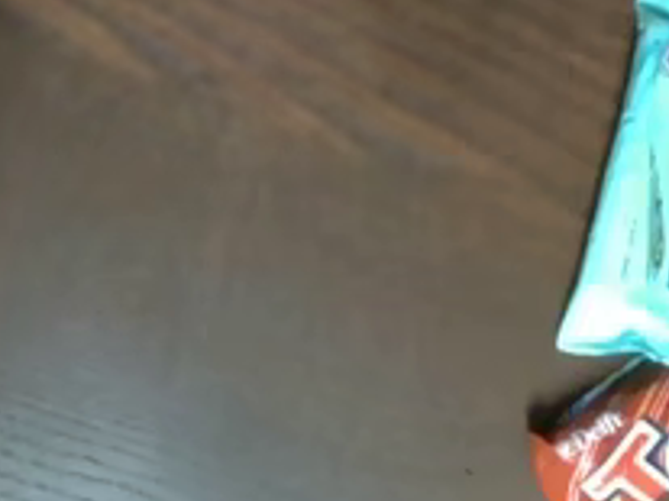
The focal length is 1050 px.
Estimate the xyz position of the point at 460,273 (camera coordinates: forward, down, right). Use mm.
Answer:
(369, 8, 45)

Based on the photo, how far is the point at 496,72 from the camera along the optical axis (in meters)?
0.37

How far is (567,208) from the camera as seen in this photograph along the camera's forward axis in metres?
0.37

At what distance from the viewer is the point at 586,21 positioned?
37.1cm

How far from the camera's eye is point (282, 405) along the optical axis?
14.41 inches

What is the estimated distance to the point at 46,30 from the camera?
36.4 cm

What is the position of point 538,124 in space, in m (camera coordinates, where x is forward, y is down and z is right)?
(0.370, -0.044, 0.073)

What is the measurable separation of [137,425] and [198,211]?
7.5 centimetres

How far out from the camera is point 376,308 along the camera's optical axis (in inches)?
14.47

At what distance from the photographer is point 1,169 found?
0.36 metres

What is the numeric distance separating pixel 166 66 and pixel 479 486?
0.591 feet

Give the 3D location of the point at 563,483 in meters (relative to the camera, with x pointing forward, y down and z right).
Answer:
(0.354, 0.081, 0.080)

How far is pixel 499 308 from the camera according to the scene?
0.37 metres

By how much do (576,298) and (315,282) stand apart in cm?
9.0

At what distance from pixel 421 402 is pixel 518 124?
0.341ft

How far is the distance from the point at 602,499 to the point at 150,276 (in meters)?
0.17

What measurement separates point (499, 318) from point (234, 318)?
9.2cm

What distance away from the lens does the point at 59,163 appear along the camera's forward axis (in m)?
0.36
